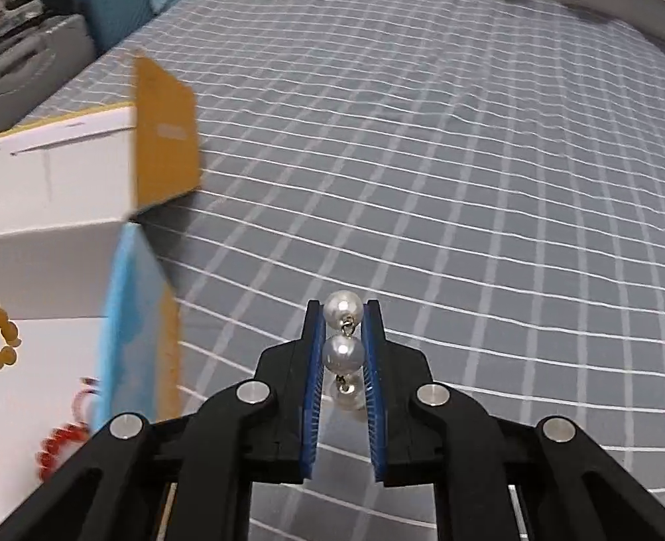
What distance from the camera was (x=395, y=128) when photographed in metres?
0.540

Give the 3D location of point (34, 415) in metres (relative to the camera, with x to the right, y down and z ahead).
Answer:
(-0.267, 0.141, 0.280)

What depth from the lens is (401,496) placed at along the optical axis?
253 mm

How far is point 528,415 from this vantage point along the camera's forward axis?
27.9 cm

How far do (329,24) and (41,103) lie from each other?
670 mm

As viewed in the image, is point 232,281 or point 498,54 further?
point 498,54

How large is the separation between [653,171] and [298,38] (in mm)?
722

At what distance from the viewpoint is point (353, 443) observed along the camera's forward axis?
0.915 feet

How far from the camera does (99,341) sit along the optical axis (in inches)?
12.99

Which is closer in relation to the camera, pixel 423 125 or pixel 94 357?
pixel 94 357

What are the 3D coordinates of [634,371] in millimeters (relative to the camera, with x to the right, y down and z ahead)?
(268, 102, 286)

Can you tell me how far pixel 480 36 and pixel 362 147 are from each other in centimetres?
47.8

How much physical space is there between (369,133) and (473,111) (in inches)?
7.12

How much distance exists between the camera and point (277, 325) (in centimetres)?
34.5

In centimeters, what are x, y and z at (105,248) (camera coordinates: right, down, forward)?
(-17.1, -1.1, 27.5)

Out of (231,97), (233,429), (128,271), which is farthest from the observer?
(231,97)

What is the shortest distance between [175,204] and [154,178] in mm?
150

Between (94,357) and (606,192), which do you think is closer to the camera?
(94,357)

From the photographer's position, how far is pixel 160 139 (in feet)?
1.025

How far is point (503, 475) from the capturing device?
0.055m

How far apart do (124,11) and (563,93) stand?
1070 millimetres

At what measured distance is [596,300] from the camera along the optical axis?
0.342 m

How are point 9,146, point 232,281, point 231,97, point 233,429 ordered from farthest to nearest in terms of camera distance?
point 231,97, point 9,146, point 232,281, point 233,429
